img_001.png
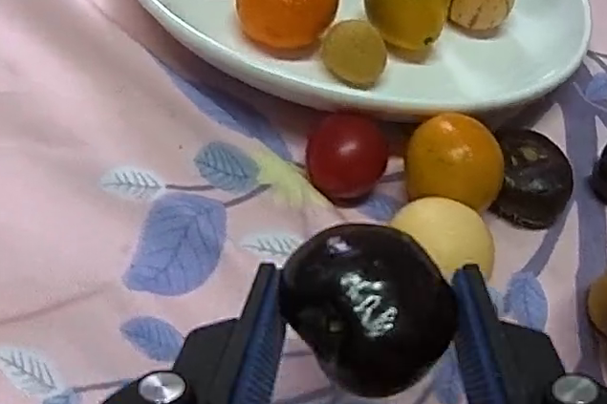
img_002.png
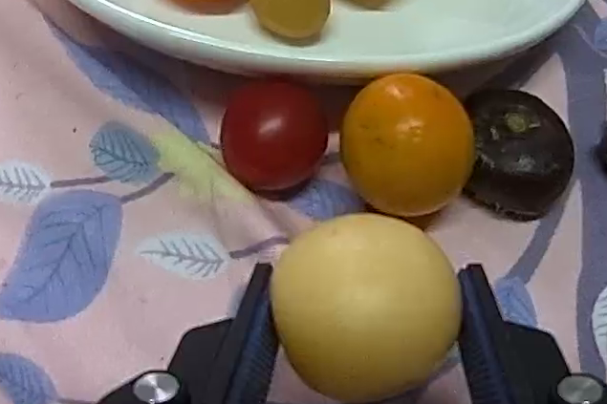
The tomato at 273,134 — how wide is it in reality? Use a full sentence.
Measured across, the tomato at 273,134 comes to 30 millimetres.
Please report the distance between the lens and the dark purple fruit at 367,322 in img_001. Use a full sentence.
From where the picture was taken, the dark purple fruit at 367,322 in img_001 is about 102 millimetres away.
